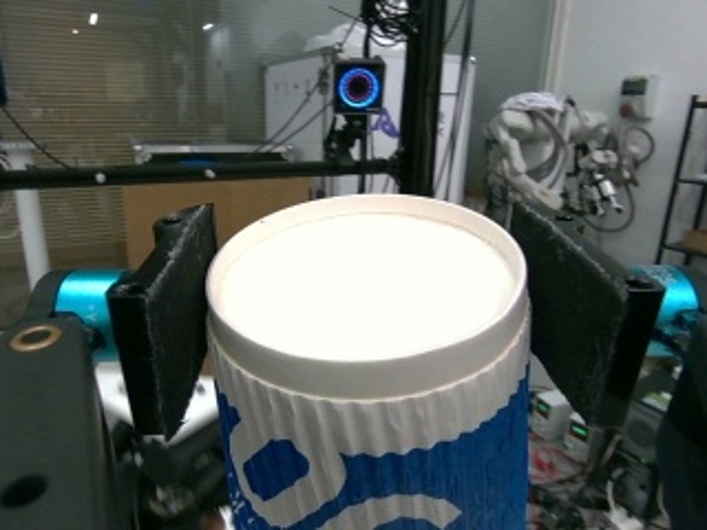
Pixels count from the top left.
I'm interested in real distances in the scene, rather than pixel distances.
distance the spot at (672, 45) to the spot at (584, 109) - 0.6 m
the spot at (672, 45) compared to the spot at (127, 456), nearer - the spot at (127, 456)
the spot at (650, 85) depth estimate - 3.1 m
